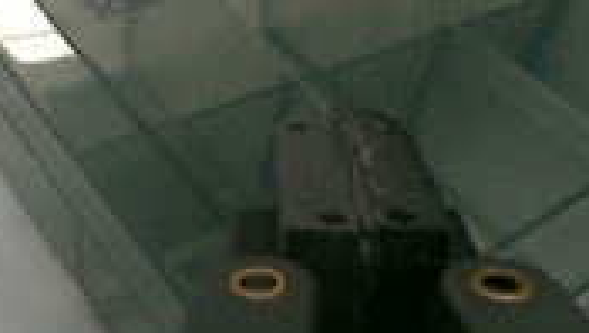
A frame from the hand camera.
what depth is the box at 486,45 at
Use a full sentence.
From the viewpoint of this photo, the box at 486,45 is 176 mm away.
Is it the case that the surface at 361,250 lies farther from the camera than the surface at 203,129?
no
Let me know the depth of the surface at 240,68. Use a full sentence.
The camera is separated from the surface at 240,68 by 144 mm.
